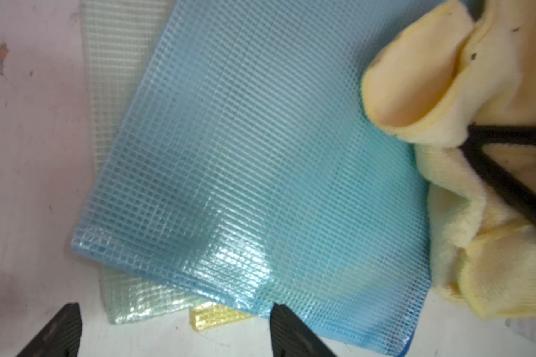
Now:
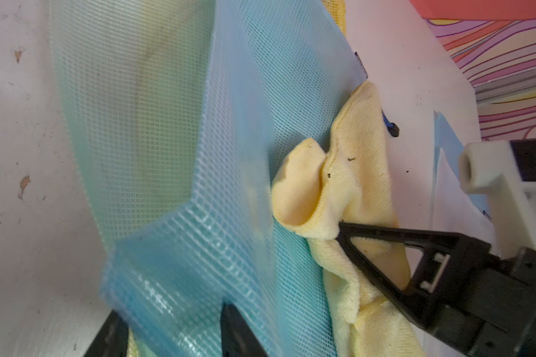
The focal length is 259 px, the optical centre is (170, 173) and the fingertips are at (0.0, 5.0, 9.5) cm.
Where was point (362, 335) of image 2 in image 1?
[476, 261]
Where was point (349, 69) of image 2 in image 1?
out of view
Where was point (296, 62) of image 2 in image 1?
out of view
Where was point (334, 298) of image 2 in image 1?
[441, 218]
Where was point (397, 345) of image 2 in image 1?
[529, 277]
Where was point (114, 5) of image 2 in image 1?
out of view
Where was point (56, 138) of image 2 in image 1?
out of view
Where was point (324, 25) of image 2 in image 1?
out of view
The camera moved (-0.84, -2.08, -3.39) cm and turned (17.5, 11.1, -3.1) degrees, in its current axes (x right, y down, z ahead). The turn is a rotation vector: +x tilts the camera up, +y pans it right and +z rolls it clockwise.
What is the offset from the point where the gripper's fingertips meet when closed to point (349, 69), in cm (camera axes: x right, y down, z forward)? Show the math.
Same point in image 1: out of view, so can't triangulate
Estimated depth ≈ 24.6 cm
Right of the camera ≈ 17.1 cm
Down from the camera ≈ -9.3 cm
From the fingertips = (right, down, depth) - fingertips = (17.1, -9.3, 24.6) - (0.0, 5.0, 9.5) = (17.1, -14.3, 15.1) cm
Between the fingers? no
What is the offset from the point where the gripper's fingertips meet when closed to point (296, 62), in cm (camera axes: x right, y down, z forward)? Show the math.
Same point in image 1: out of view, so can't triangulate
Estimated depth ≈ 21.2 cm
Right of the camera ≈ 10.4 cm
Down from the camera ≈ -8.5 cm
From the fingertips = (right, down, depth) - fingertips = (10.4, -8.5, 21.2) - (0.0, 5.0, 9.5) = (10.4, -13.5, 11.7) cm
Between the fingers? no
